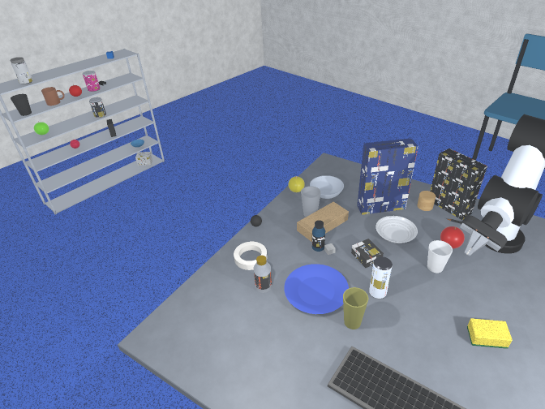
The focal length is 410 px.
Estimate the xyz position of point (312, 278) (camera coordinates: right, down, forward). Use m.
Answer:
(0.128, 0.237, 1.300)

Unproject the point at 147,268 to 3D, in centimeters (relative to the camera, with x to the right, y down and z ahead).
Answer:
(-68.1, 34.7, 225.6)

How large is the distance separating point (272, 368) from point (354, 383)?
215mm

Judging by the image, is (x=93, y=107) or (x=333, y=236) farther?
(x=93, y=107)

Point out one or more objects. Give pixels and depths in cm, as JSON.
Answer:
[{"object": "sponge", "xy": [489, 333], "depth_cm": 107.1}, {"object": "bowl", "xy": [396, 229], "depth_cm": 146.6}, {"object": "box", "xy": [386, 175], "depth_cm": 144.7}]

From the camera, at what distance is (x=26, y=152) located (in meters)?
2.386

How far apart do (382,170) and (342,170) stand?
36.9 centimetres

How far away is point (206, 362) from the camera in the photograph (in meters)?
1.094

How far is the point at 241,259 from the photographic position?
1.356 meters

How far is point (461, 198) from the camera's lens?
1458 millimetres

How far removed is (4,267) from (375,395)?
218.1 centimetres

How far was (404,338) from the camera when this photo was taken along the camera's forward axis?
111.8cm

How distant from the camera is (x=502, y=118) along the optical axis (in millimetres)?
2517

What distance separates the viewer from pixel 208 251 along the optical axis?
233.3cm

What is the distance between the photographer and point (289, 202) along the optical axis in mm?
1625

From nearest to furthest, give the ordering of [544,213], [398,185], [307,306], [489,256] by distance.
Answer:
[307,306], [489,256], [398,185], [544,213]

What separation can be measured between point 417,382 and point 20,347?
1.760m

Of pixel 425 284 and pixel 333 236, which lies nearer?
pixel 425 284
